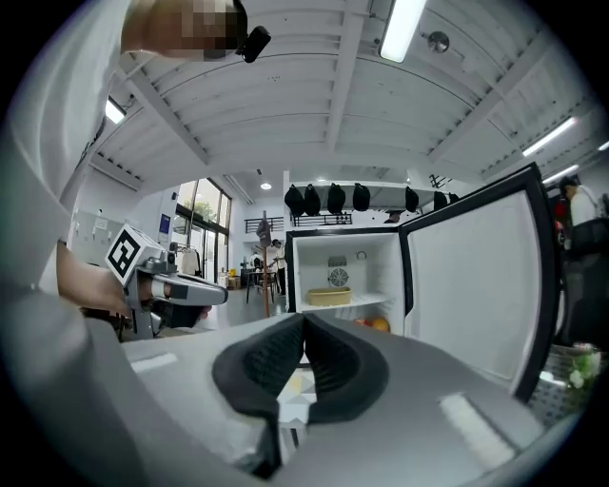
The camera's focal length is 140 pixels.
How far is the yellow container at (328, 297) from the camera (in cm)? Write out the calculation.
Real size: about 15.5 cm
Edge pixels: (307, 296), (350, 296)
Size in pixels = 350 - 307 = 43 px
Depth = focal length * real size / size in pixels = 140 * 15.5 / 43 = 50.5 cm
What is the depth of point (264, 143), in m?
1.901
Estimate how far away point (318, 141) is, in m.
1.949
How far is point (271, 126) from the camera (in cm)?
163.5
